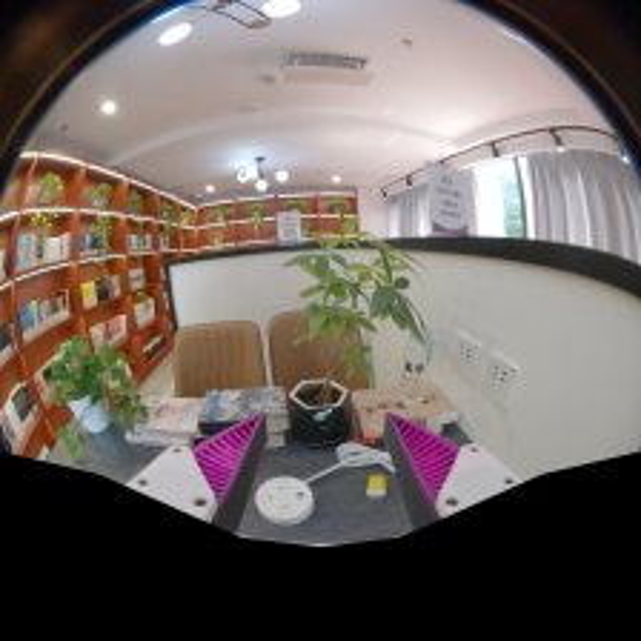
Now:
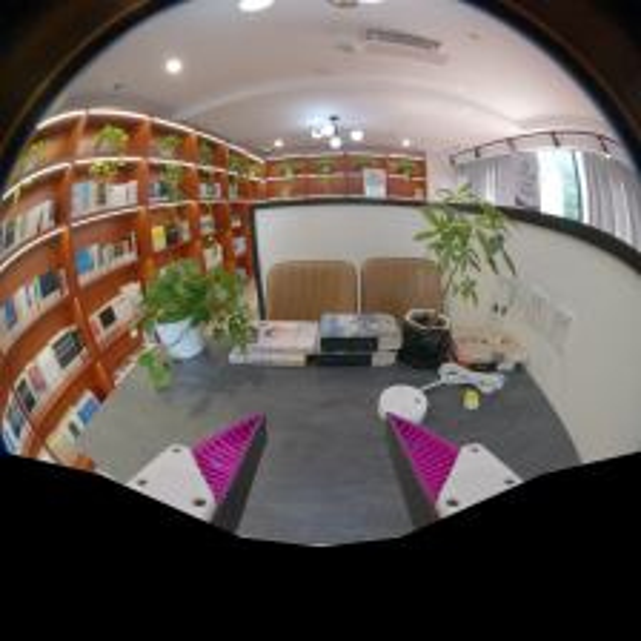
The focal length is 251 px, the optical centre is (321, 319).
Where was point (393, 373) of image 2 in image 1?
[284, 457]
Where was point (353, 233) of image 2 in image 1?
[268, 284]
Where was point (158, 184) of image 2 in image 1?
[89, 236]
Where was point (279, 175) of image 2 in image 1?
[210, 223]
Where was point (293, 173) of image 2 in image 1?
[224, 219]
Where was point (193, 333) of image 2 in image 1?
[95, 409]
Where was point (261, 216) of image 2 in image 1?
[176, 272]
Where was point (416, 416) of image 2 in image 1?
[297, 515]
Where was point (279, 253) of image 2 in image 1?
[195, 311]
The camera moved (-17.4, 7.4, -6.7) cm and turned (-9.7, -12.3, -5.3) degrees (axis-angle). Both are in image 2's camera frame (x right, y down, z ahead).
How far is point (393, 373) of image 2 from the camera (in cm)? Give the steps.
Same point in image 1: (284, 457)
Lens distortion: too large to triangulate
Estimated depth: about 59.3 cm
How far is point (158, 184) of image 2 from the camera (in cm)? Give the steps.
Same point in image 1: (89, 236)
Lens distortion: too large to triangulate
Estimated depth: about 166.7 cm
